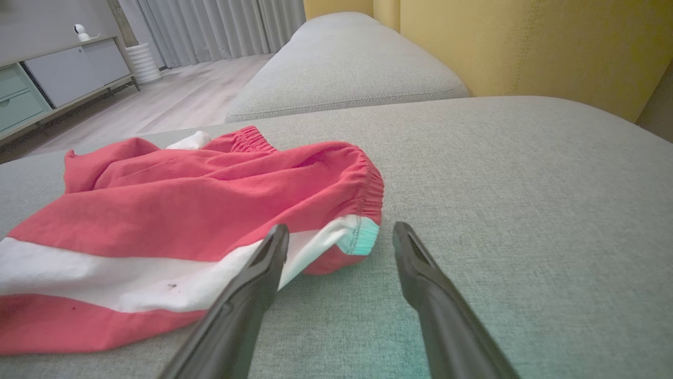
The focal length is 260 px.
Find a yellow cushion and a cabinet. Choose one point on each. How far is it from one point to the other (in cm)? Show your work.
Yellow cushion: pixel (526, 42), depth ≈ 42.5 cm
Cabinet: pixel (68, 73), depth ≈ 179.2 cm
Gap across the image ≈ 240.9 cm
Depth gap = 179.2 - 42.5 = 136.7 cm
Total distance = √(gap across the image² + depth gap²) = √(240.9² + 136.7²) = 277.0 cm
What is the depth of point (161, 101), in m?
2.023
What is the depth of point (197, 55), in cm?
324.2
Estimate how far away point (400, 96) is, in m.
0.525
